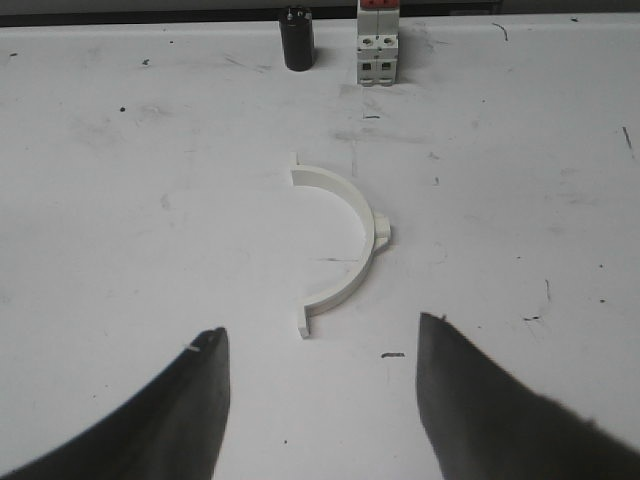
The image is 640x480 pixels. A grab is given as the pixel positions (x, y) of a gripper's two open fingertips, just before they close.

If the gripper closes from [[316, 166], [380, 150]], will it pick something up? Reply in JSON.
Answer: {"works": false, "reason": "misses"}

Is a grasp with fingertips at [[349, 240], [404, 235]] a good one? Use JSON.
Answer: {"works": true}

